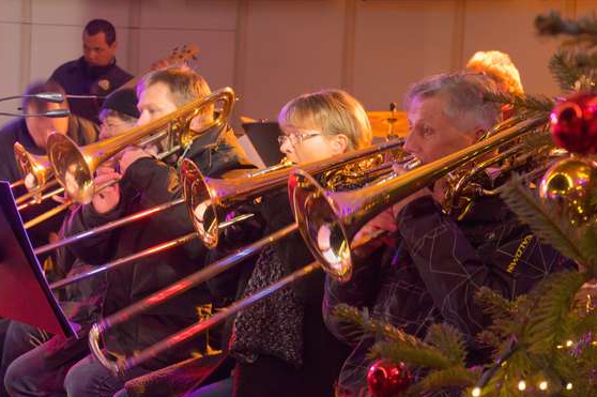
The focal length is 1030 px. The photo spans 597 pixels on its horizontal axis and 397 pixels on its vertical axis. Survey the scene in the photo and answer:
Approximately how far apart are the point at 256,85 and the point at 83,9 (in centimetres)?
148

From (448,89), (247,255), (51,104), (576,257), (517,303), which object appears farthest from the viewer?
(51,104)

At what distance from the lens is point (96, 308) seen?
11.8 ft

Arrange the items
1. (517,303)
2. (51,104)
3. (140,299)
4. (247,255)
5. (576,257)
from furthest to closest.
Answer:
(51,104) → (140,299) → (247,255) → (517,303) → (576,257)

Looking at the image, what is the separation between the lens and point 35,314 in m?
2.45

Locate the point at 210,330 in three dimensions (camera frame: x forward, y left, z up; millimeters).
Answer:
(3255, 279, -417)

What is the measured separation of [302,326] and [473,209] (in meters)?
0.68

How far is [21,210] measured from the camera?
438 cm

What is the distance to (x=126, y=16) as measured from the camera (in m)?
8.05

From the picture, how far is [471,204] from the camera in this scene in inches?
88.4

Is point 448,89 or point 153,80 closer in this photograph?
point 448,89

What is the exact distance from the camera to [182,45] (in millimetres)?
7950

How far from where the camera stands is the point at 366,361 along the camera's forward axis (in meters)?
2.29

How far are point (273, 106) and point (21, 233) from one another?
5.71 meters

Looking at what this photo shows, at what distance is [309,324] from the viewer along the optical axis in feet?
8.97

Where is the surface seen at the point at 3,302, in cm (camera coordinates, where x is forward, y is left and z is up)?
(257, 74, -26)

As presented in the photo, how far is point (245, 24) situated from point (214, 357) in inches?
208

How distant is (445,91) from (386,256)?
41 cm

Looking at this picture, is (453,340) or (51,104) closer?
(453,340)

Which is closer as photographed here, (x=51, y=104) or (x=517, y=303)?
(x=517, y=303)

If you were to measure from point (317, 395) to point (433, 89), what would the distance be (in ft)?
2.91

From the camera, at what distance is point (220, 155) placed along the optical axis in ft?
11.3

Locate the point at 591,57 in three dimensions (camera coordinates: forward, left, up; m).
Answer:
(1.03, -0.29, 0.14)
